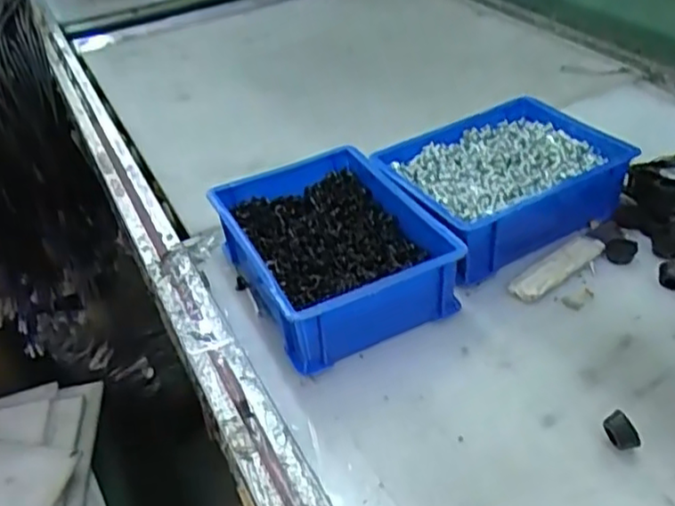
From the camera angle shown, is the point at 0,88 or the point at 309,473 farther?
the point at 0,88

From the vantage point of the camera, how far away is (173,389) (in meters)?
1.376

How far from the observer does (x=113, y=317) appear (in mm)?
1396

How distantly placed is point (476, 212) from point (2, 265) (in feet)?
2.810

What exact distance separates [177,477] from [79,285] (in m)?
0.419

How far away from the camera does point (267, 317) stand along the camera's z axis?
21.45 inches

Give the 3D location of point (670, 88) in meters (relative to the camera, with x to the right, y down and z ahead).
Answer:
(0.400, -0.197, 0.803)

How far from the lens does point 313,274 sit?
53.3 centimetres

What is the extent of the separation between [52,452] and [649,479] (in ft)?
3.158

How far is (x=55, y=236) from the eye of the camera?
114.0 centimetres

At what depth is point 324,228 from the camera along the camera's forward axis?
58.7 cm

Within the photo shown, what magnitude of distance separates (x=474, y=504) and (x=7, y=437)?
97.6 cm

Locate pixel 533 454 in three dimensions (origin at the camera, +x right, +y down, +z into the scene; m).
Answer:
(0.126, 0.130, 0.429)

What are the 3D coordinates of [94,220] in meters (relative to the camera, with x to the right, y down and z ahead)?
(-0.431, -0.058, 1.188)

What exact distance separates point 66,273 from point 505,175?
898mm

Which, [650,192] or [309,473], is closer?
[309,473]

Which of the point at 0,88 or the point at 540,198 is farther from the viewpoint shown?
the point at 0,88

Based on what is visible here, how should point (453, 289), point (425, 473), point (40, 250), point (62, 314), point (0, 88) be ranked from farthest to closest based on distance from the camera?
point (62, 314) → point (40, 250) → point (0, 88) → point (453, 289) → point (425, 473)

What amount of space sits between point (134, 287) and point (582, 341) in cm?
101.1

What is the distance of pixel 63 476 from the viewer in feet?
3.527

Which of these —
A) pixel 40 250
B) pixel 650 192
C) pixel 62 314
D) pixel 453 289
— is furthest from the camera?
pixel 62 314

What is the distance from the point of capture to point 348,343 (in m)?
0.496

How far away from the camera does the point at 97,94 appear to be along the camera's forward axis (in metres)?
0.817
